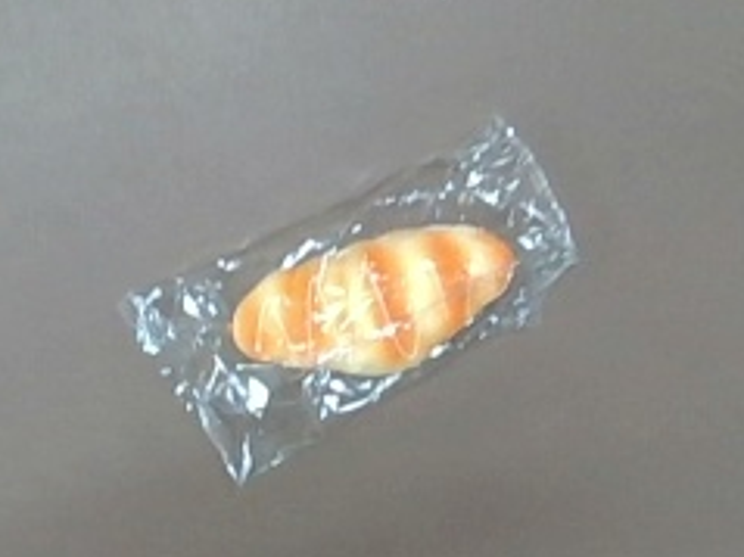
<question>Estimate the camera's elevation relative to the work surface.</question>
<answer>57.6cm</answer>
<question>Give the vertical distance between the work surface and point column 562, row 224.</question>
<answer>0.0cm</answer>
